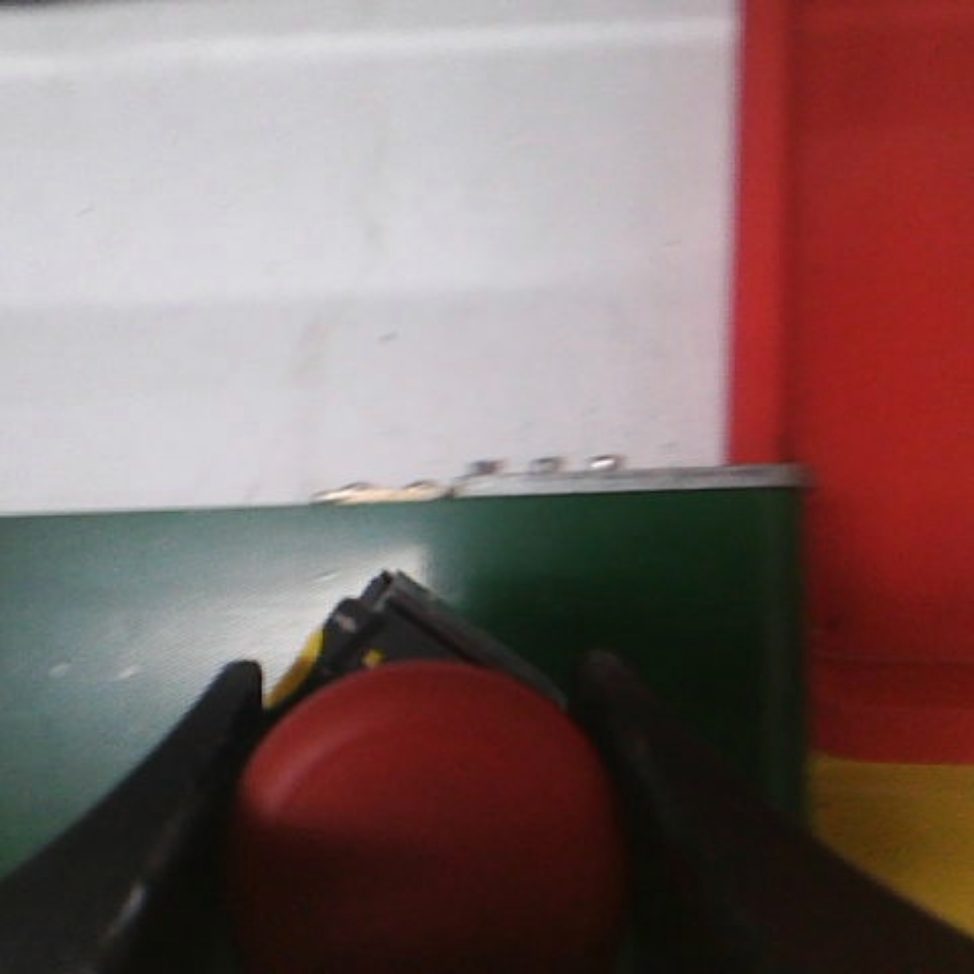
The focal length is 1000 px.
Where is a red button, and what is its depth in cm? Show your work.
Pixel: (423, 822)
Endpoints: (232, 816), (615, 816)
Span in the image = 615 - 232 = 383 px
Actual span ≈ 3.4 cm
Depth = focal length × actual span / span in the image = 1000 × 3.4 / 383 = 8.9 cm
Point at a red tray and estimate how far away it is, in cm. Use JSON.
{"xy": [930, 327], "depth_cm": 29.3}
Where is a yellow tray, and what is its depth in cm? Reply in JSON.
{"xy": [940, 841], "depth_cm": 26.7}
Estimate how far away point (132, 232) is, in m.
0.321
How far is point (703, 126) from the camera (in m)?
0.310
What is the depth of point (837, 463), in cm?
28.6
